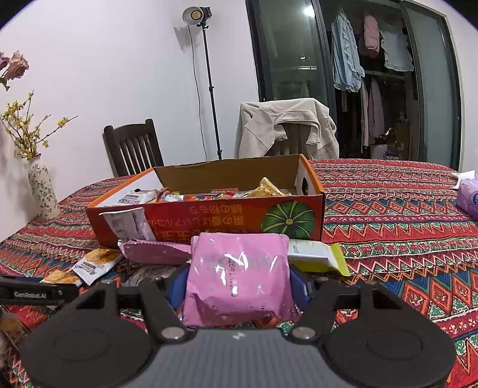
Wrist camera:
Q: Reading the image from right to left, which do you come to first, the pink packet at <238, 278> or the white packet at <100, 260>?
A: the pink packet
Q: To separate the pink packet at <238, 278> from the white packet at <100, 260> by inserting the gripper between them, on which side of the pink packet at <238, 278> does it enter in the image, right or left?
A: left
